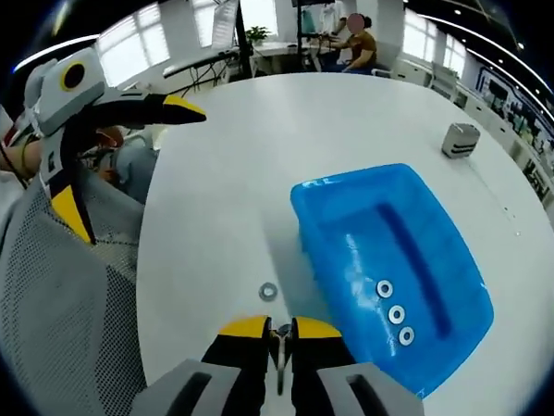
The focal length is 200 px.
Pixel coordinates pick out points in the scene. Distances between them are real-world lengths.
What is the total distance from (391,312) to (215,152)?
28.7cm

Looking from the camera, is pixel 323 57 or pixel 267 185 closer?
pixel 267 185

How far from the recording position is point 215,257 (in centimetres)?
16.6

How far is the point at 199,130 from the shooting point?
324mm

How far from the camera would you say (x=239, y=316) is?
133 mm

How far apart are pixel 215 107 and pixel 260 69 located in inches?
94.22

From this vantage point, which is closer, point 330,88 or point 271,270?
point 271,270

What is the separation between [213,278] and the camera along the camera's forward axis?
0.15 metres

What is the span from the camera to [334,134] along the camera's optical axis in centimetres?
27.8

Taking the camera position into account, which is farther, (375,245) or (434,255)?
(375,245)

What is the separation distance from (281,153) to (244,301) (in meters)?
0.19

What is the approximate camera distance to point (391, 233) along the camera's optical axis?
0.537 feet

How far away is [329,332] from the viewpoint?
0.251ft

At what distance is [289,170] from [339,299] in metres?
0.17

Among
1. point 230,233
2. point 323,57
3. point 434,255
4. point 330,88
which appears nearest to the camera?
point 434,255

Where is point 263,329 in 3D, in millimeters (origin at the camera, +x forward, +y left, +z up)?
(81, 7, -58)

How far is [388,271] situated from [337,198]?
0.08 meters

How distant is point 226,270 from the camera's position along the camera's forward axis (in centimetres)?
15.8

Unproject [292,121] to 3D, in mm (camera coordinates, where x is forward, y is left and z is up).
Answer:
(309, -26, 147)

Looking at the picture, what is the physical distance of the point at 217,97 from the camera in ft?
1.43

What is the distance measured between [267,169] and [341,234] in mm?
119

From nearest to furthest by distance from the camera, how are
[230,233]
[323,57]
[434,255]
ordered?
[434,255] → [230,233] → [323,57]

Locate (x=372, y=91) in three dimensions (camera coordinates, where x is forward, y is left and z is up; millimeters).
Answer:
(437, -268, 339)
